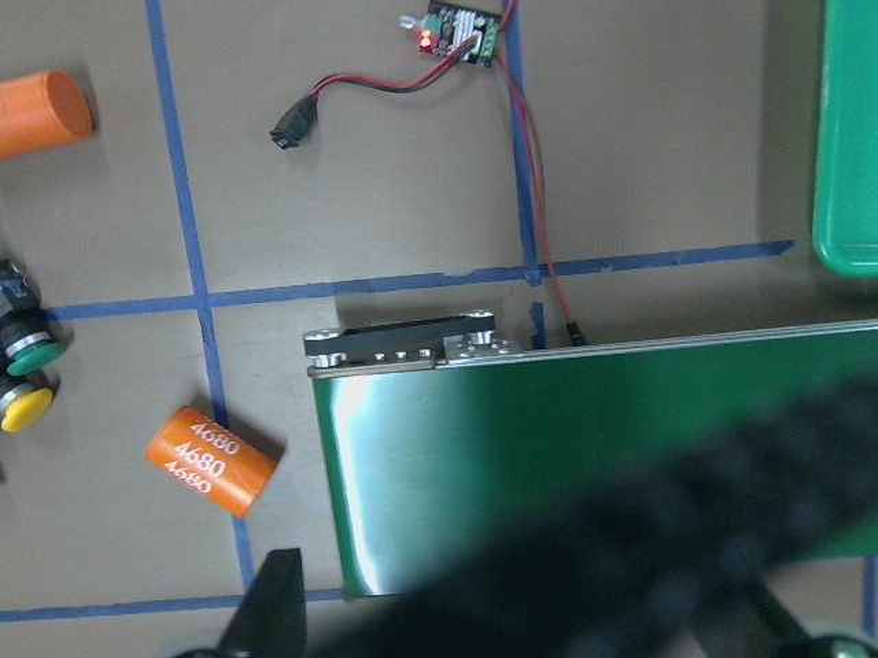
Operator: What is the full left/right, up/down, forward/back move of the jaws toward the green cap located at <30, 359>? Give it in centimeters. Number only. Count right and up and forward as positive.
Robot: (-30.2, 0.7, 28.7)
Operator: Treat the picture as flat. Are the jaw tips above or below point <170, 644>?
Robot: above
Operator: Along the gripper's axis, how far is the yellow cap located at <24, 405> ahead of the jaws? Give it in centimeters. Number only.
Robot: 28.8
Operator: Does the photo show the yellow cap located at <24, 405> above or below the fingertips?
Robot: above
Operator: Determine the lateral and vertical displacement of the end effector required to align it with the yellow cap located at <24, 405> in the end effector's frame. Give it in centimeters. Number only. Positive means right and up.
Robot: (-31.0, -2.6)
